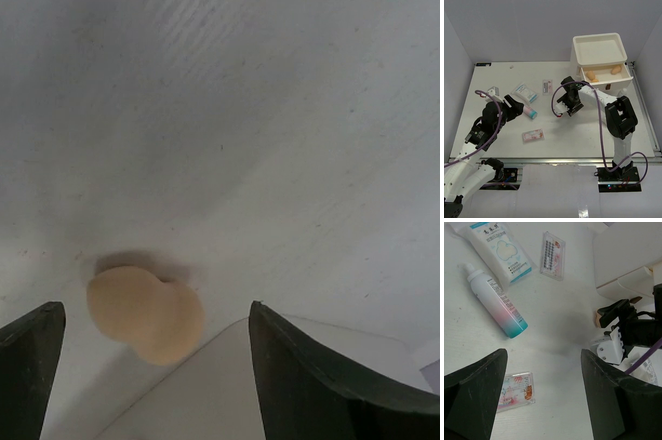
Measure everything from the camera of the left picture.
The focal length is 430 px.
The Euclidean distance from the gripper fingertips to the tan sponge @ (146, 328) is 2.7 cm.
The along-axis distance from the fingertips to the drawer box @ (190, 420) works out to 0.7 cm.
To reach the drawer box @ (190, 420), the hand has to go right.
